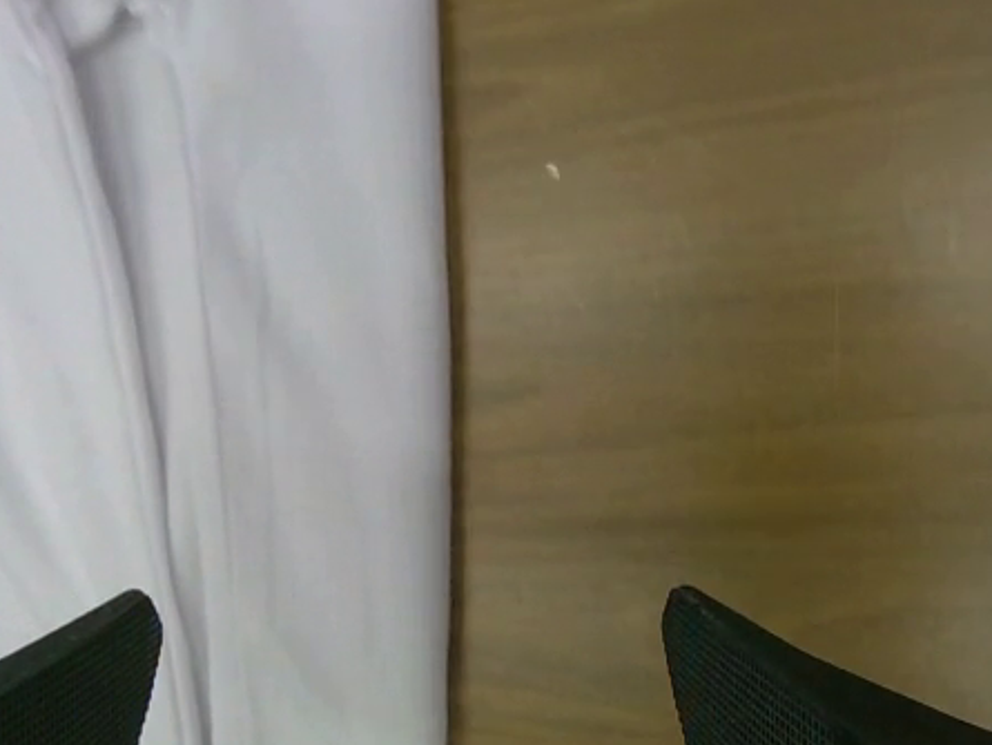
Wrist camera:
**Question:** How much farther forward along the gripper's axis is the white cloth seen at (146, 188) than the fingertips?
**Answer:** 16.3 centimeters in the pointing direction.

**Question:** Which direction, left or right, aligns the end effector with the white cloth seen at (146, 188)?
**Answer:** Hmm, left.

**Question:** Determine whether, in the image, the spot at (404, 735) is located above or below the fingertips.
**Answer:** In the image, the spot at (404, 735) is below the fingertips.

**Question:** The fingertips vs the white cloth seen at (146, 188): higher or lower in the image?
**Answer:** The fingertips are lower in the image.

